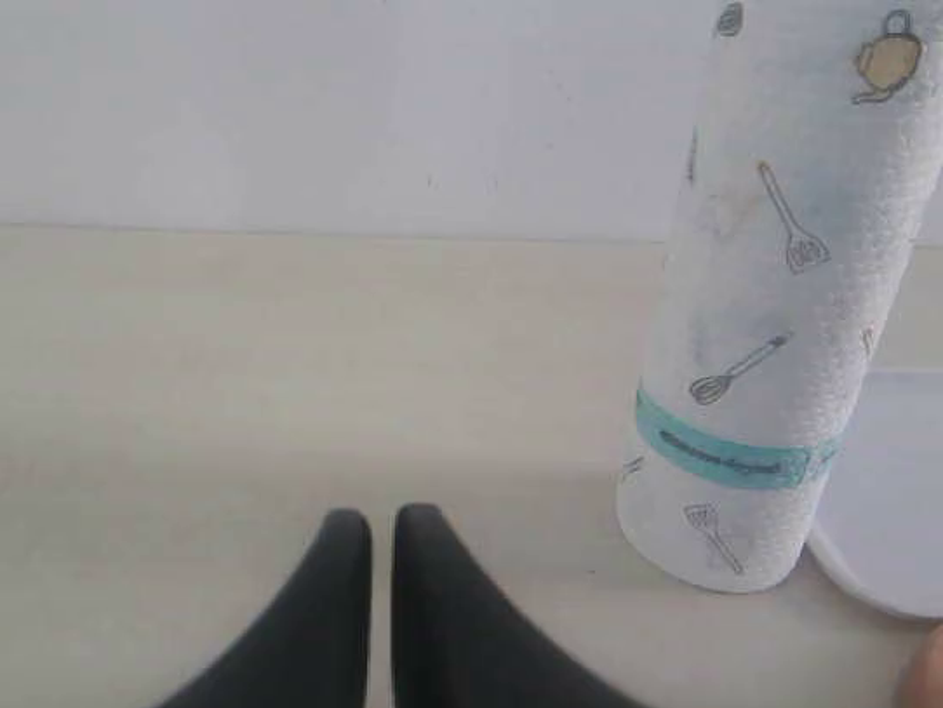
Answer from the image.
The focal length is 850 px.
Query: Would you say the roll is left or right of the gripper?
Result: Right.
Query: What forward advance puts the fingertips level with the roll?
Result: Approximately 0.191 m.
